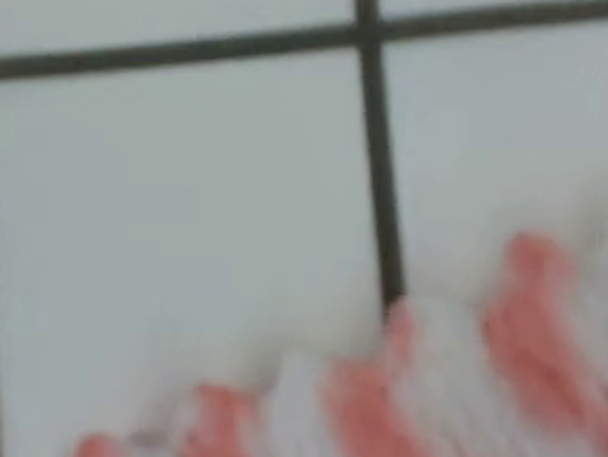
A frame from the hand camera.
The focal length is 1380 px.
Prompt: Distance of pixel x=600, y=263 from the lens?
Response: Approximately 13.0 cm.

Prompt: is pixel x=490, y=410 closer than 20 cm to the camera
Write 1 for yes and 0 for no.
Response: 1

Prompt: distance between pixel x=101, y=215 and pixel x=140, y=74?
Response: That's roughly 1.4 cm.

